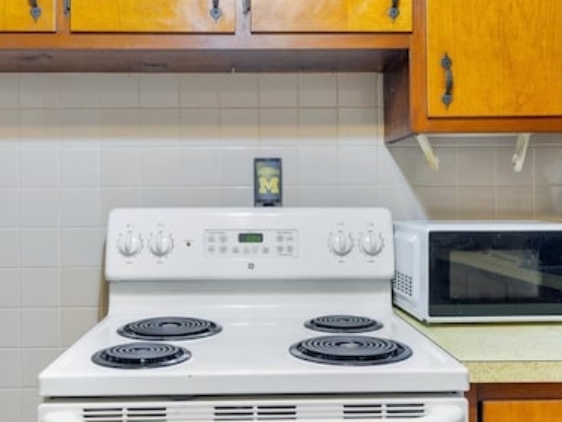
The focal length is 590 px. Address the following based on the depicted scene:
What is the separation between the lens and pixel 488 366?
1.12 metres

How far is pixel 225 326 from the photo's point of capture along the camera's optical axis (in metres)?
1.43

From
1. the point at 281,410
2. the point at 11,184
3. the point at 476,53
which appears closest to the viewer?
the point at 281,410

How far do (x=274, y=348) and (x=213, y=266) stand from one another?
39 centimetres

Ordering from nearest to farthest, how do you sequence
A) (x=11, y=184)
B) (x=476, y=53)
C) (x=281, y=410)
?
1. (x=281, y=410)
2. (x=476, y=53)
3. (x=11, y=184)

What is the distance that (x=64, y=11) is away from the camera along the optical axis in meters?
1.36

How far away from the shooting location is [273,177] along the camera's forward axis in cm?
171

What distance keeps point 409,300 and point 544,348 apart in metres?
0.38

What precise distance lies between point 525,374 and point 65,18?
1237 millimetres

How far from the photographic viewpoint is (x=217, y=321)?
4.85ft

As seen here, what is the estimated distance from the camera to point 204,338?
129cm

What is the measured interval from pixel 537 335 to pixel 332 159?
720mm

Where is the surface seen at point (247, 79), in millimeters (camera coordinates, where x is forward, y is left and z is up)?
(1725, 98, 384)

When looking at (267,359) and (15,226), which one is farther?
(15,226)

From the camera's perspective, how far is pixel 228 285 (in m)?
1.56

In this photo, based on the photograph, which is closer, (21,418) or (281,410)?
(281,410)

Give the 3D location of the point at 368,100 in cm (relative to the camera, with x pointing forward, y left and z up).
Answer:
(175, -25, 32)

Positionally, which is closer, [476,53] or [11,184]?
[476,53]

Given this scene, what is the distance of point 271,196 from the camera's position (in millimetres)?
1705

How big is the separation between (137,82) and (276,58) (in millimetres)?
429

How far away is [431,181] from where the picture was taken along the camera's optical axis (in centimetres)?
177

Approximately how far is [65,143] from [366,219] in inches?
34.6

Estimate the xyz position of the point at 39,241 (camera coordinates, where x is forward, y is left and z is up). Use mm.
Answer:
(1677, 691, -88)
